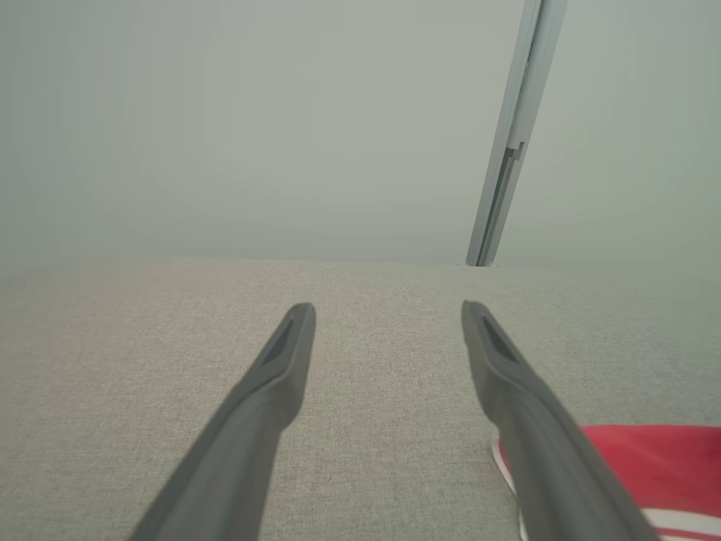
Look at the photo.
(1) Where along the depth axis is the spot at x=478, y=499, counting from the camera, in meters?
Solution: 0.192 meters.
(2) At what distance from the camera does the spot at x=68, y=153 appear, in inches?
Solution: 24.8 inches.
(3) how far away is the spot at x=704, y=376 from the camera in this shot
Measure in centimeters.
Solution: 29.0 centimeters.
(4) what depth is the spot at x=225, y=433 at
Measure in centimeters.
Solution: 6.5 centimeters.
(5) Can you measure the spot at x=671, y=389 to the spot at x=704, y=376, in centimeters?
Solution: 5.4 centimeters.
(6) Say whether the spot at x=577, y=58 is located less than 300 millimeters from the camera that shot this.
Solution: No.
